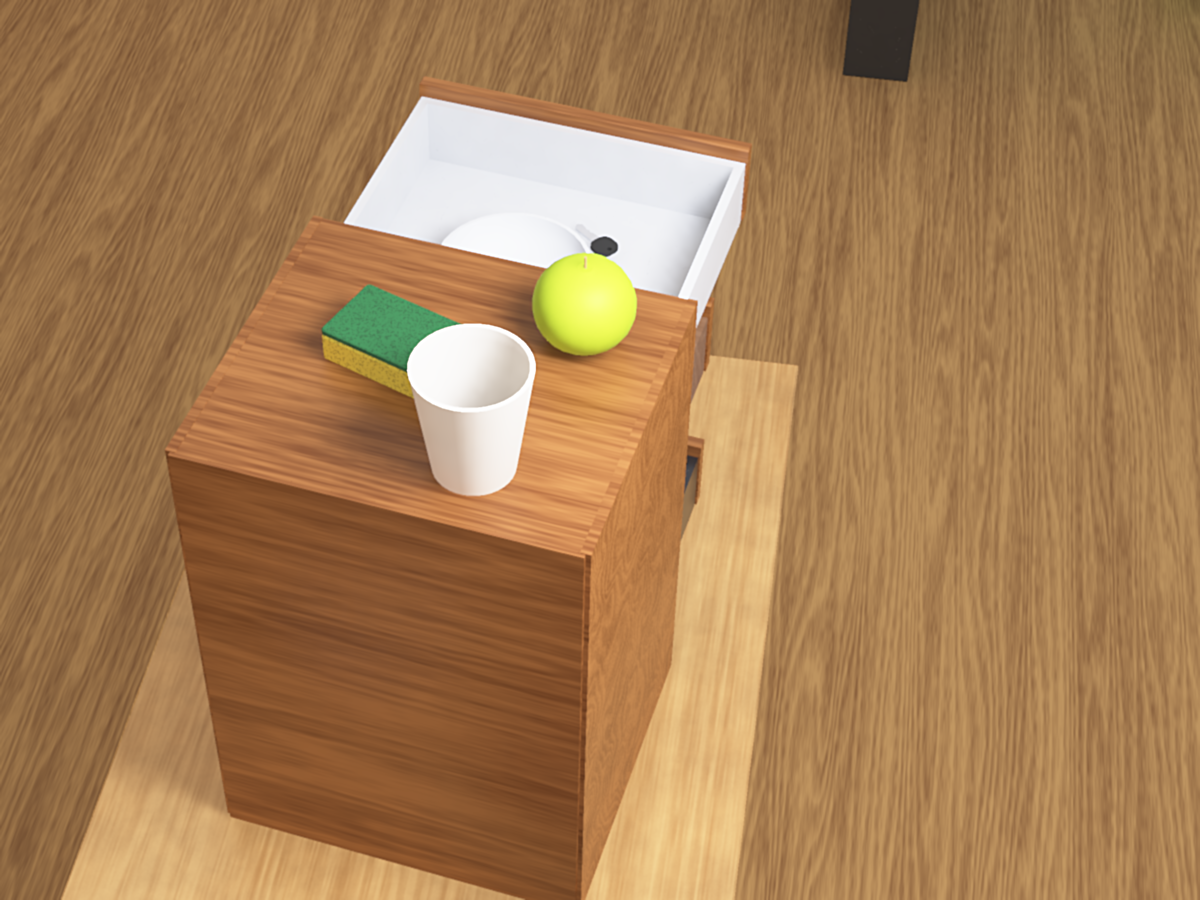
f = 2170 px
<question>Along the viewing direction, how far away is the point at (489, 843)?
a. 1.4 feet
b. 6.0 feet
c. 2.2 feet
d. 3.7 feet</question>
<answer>b</answer>
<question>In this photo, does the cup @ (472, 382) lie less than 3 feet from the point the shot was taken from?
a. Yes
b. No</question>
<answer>b</answer>
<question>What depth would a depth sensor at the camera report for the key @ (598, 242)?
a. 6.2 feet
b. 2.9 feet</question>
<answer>a</answer>
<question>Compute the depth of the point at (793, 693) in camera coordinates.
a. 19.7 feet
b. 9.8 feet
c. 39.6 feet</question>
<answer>b</answer>
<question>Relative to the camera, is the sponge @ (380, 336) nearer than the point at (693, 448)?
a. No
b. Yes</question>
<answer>b</answer>
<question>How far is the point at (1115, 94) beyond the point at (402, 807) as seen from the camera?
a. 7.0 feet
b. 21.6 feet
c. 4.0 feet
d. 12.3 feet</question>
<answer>a</answer>
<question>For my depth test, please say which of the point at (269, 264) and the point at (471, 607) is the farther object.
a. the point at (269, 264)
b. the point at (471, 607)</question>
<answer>a</answer>
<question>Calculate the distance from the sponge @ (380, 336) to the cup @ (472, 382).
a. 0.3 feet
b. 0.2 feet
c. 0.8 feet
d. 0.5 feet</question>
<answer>a</answer>
